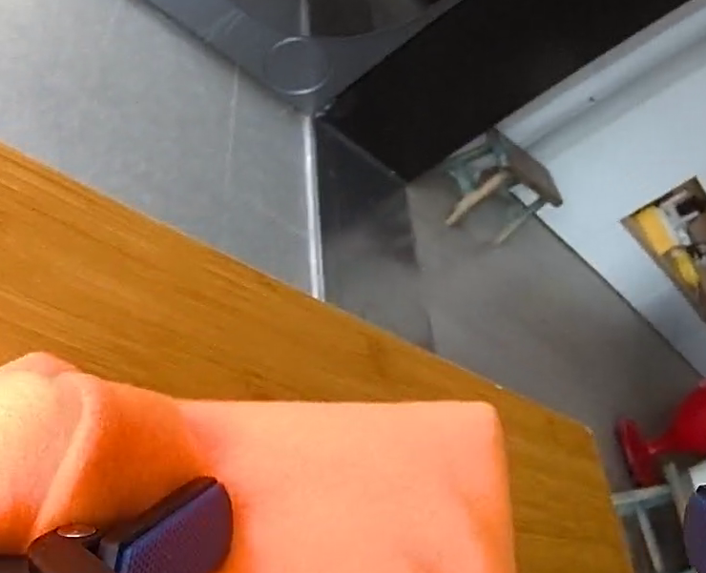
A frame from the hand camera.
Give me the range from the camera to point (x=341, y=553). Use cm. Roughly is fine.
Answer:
Around 15 cm.
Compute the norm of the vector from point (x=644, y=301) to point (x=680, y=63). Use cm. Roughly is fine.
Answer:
roughly 136 cm
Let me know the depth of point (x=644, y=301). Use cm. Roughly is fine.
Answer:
That's 310 cm.
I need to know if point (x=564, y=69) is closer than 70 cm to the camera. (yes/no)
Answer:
no
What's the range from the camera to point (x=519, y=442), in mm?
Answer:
It's 373 mm away.
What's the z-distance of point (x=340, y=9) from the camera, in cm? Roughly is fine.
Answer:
134 cm, roughly.
